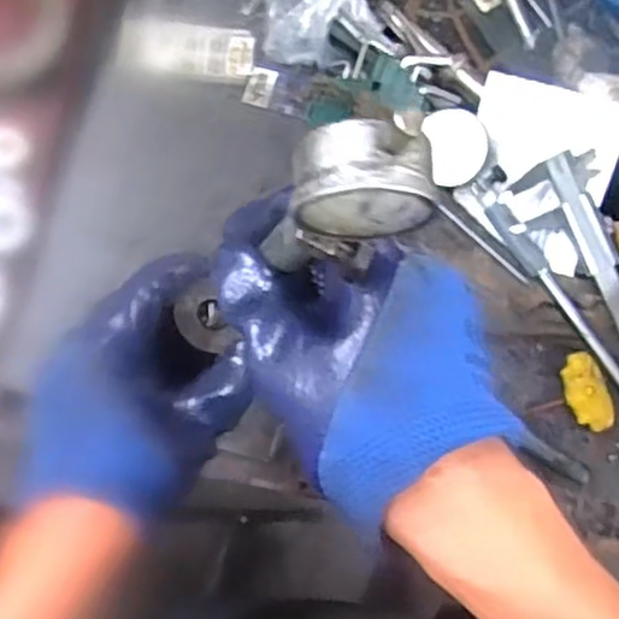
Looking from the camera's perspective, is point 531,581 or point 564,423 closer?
point 531,581

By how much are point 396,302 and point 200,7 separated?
0.43 metres

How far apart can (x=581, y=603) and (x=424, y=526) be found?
0.06m

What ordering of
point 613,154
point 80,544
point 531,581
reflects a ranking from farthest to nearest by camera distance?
point 613,154 > point 80,544 > point 531,581

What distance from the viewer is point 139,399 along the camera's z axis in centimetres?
36.7

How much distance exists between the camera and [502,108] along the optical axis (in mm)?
580

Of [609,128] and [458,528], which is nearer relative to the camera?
[458,528]

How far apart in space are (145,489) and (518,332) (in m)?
0.31

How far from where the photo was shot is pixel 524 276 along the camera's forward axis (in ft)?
1.86

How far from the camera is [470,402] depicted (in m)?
0.27

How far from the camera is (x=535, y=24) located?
60.0cm

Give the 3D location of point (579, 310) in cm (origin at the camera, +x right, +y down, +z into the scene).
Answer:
(19.3, 0.2, 55.9)

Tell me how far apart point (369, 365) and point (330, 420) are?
0.02 meters

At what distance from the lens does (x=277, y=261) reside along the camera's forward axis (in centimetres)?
29.4

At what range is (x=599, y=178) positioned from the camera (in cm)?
55.4

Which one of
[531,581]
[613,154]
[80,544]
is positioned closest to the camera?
[531,581]

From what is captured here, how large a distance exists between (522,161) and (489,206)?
0.04 meters

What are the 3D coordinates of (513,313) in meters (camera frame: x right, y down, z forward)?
(0.148, 0.004, 0.567)

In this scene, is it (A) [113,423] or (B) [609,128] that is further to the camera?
(B) [609,128]

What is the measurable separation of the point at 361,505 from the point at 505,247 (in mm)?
351

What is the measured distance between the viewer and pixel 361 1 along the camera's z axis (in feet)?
1.96

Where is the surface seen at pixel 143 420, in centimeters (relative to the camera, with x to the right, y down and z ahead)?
(-7.7, 5.3, 36.7)

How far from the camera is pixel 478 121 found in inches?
22.54
